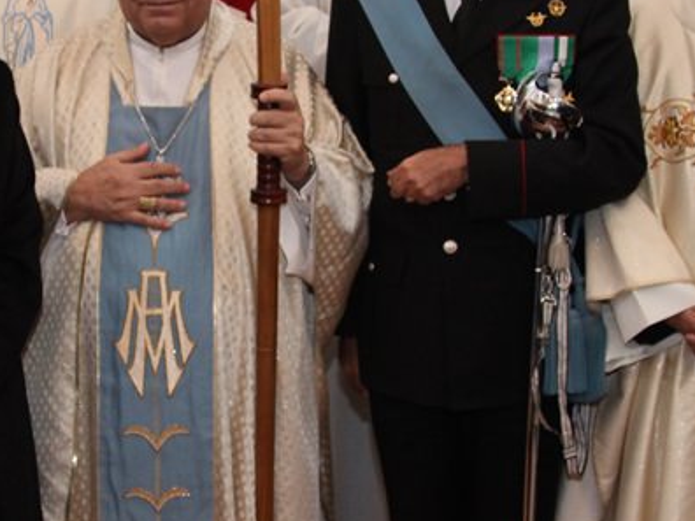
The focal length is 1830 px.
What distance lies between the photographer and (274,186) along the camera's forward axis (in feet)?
12.3

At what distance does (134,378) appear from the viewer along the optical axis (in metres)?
3.87

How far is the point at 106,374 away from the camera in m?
3.88

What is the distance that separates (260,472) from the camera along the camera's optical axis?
3834mm

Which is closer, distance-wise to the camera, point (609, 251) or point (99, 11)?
point (609, 251)

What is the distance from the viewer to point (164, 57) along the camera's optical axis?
3.98 metres

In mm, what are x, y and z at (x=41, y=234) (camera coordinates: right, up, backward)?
(-617, 53, -3663)

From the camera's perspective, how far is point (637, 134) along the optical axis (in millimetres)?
3891

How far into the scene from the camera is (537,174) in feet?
12.4

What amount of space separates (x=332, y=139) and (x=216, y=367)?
553 millimetres

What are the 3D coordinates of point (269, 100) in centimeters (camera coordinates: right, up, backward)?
(-16, 32, -370)

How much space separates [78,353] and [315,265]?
0.55m

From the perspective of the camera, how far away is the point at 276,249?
377 centimetres

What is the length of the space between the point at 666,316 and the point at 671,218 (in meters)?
0.26

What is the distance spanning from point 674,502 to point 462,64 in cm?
104

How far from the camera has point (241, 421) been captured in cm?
390

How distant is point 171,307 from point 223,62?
0.55 meters

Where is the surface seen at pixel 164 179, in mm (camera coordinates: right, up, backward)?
(-383, 168, -3808)

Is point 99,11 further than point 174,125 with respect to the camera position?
Yes

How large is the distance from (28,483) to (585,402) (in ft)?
3.93

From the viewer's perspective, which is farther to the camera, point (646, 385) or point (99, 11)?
point (99, 11)
